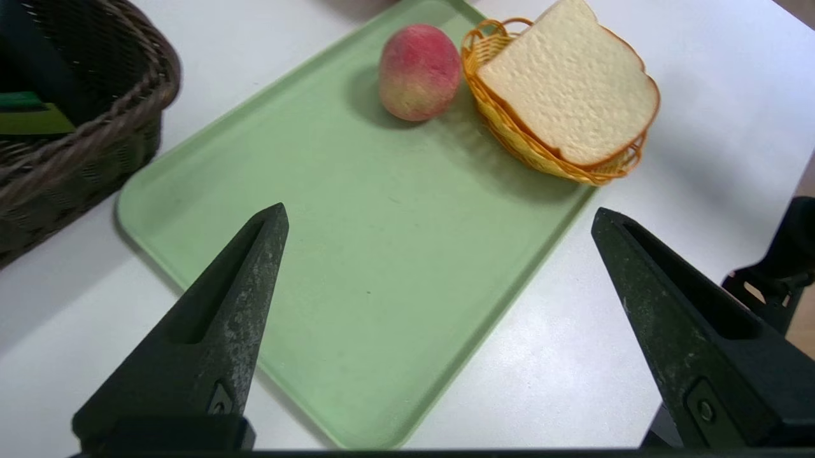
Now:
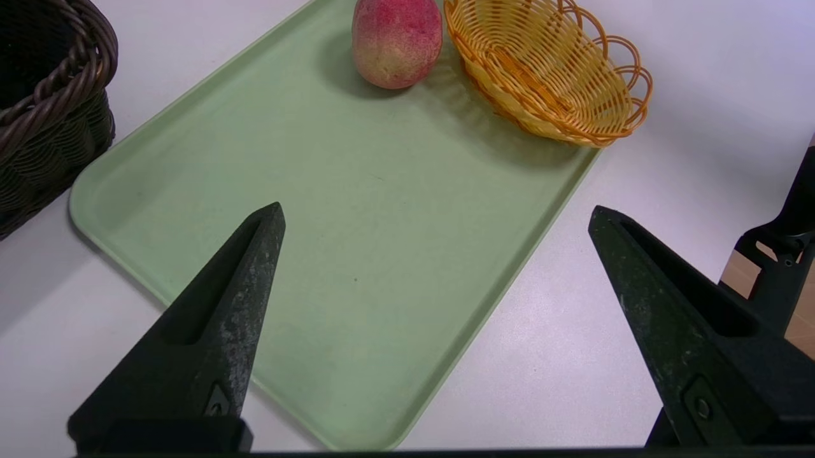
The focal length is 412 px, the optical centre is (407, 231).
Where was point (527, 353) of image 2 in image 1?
[523, 371]
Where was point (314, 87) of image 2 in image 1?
[340, 115]
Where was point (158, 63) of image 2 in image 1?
[202, 85]
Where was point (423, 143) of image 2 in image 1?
[437, 172]
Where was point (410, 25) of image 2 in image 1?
[432, 66]
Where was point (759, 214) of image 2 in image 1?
[746, 254]
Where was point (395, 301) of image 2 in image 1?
[403, 314]
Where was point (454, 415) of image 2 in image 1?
[453, 424]
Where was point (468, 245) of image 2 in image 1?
[473, 267]
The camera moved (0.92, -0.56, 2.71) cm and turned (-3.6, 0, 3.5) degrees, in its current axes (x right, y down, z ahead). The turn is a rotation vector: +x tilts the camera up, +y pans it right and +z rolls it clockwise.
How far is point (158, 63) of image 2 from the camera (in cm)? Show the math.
Same point in image 1: (202, 85)
Lens distortion: small
Without the rotation = (202, 85) rotated by (3.6, 0, -3.5) degrees = (188, 68)
Shift in x = 188 - 158 = 30 px
Pixels from centre = 188 - 407 = -219 px
Depth = (focal length * move right - pixels from centre * move ahead) / shift = (412 * 0.92 - (-219) * 2.71) / 30 = (379.04 - (-593.49)) / 30 = 972.53 / 30 = 32.4 cm
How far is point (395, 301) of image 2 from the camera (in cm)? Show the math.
Same point in image 1: (403, 314)
Lens distortion: small
Without the rotation = (403, 314) rotated by (3.6, 0, -3.5) degrees = (407, 287)
Shift in y = 287 - 301 = -14 px
Pixels from centre = 287 - 231 = 56 px
Depth = (focal length * move down - pixels from centre * move ahead) / shift = (412 * (-0.56) - 56 * 2.71) / (-14) = (-230.72 - 151.76) / (-14) = -382.48 / (-14) = 27.3 cm
